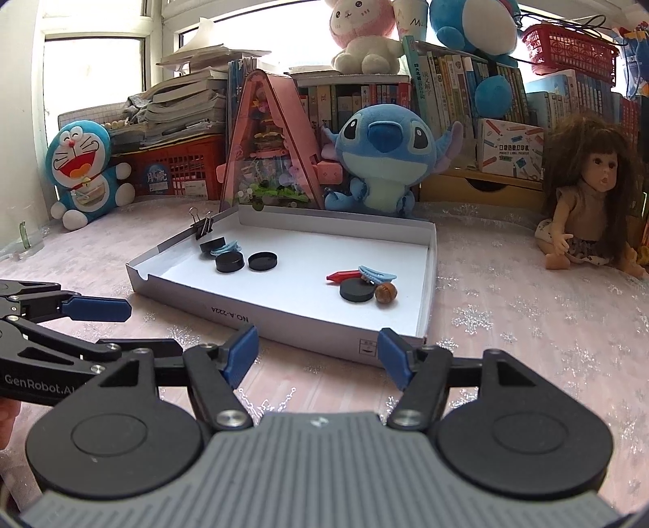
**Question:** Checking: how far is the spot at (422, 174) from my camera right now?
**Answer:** Somewhere near 40.8 centimetres.

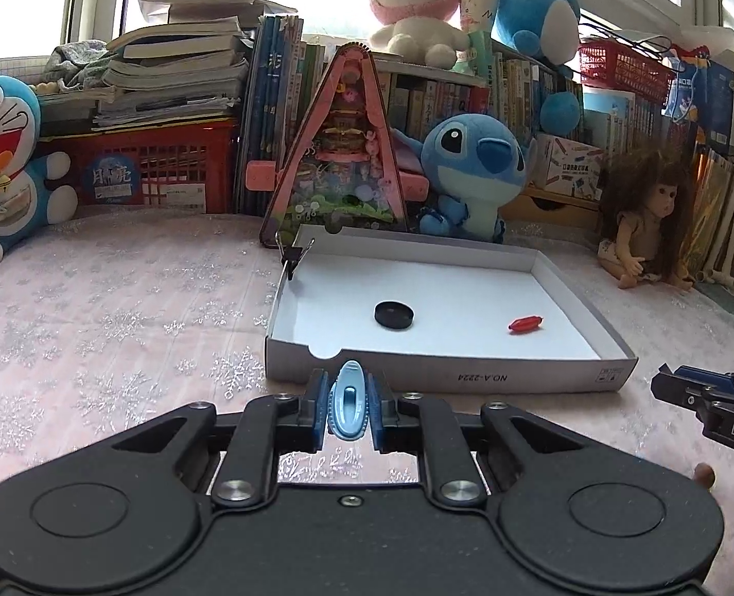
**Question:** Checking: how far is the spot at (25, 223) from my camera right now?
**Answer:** Somewhere near 35.6 centimetres.

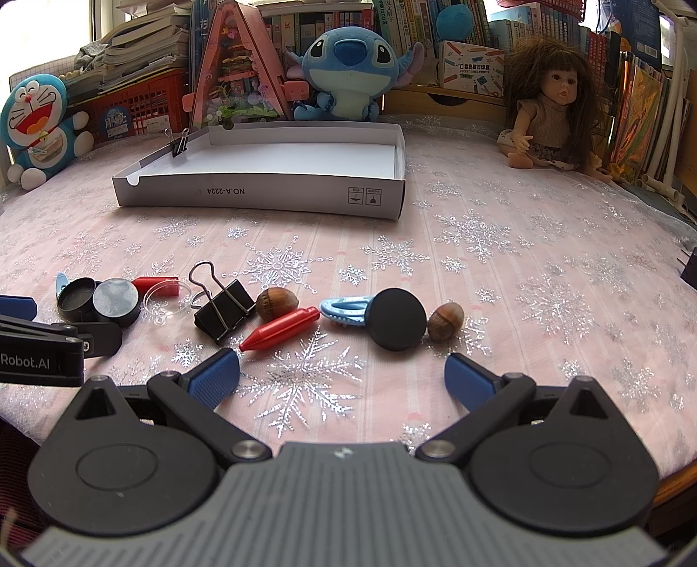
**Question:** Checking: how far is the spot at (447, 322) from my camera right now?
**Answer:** Somewhere near 16.4 centimetres.

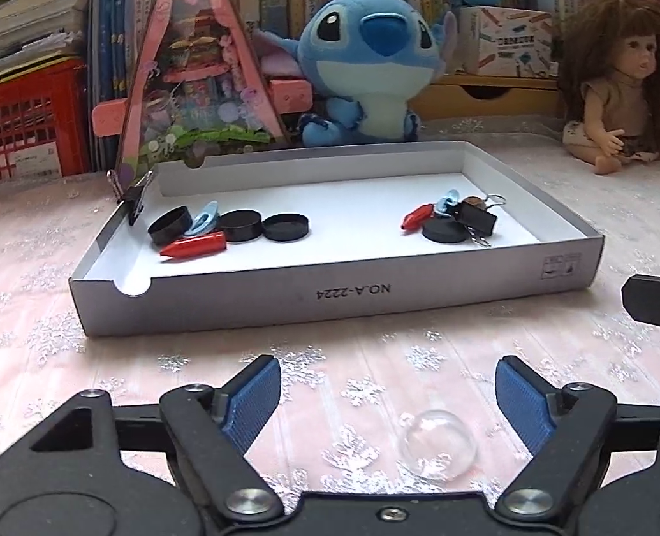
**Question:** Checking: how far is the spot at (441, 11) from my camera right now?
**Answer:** Somewhere near 58.0 centimetres.

